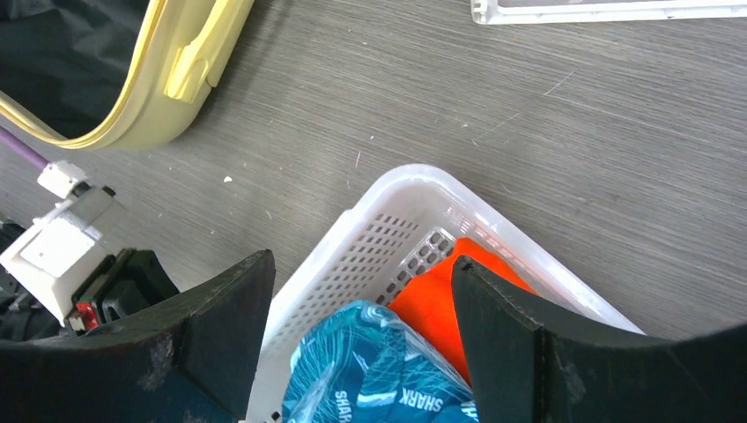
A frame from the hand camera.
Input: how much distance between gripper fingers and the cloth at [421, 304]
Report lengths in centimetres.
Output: 11.9
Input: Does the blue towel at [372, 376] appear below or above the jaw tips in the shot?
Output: below
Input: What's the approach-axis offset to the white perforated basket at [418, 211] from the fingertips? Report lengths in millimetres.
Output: 107
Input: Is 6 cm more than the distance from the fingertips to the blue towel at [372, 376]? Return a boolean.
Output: false
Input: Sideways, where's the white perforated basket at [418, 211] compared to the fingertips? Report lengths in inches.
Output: 1.6 right
